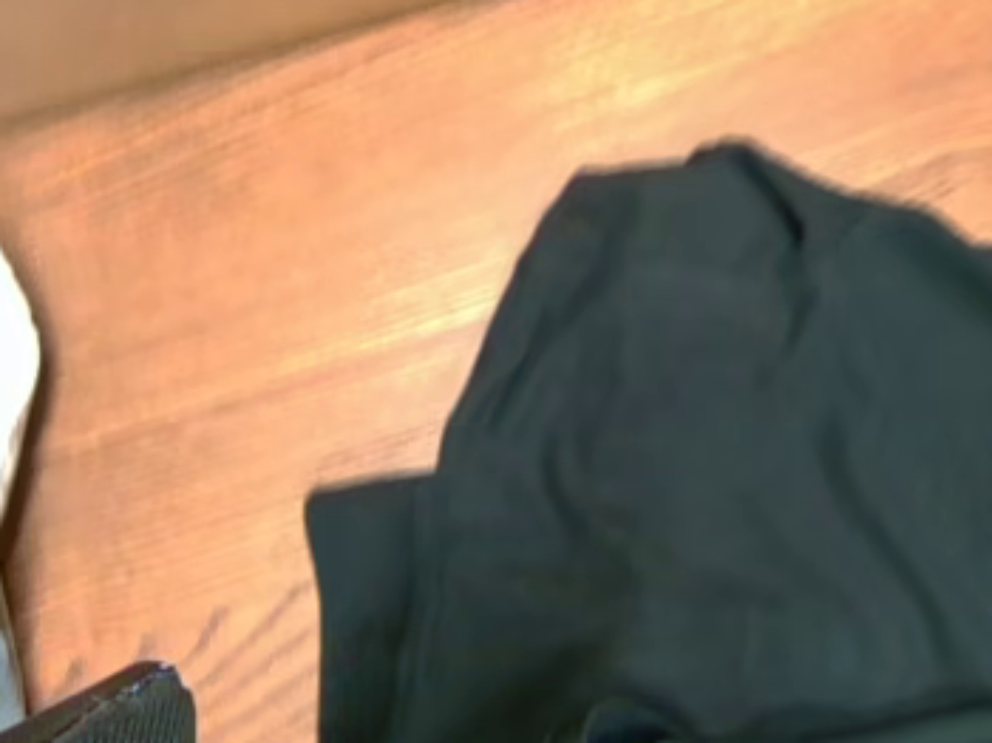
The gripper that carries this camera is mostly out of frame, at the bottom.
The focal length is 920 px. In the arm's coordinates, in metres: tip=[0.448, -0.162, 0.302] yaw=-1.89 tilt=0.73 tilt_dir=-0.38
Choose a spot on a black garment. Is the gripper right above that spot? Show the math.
Black garment: at (880, 477)
Where the gripper would land: (593, 664)
Offset right in the image ≈ 0.127 m
Offset up in the image ≈ 0.081 m
Image right, in the arm's axes = (cos(yaw), sin(yaw)) = (cos(-1.89), sin(-1.89)) = (-0.314, -0.949)
Image up, in the arm's axes = (-sin(yaw), cos(yaw)) = (0.949, -0.314)
Move = offset right × image right + offset up × image up = 0.127 × (-0.314, -0.949) + 0.081 × (0.949, -0.314) = (0.037, -0.146) m
Goal = tip + move = (0.448, -0.162) + (0.037, -0.146) = (0.485, -0.308) m
Length of the move = √(0.037² + (-0.146)²) = 0.151 m
Lined up (within 0.02 m)? 0.151 ≥ 0.02, so no
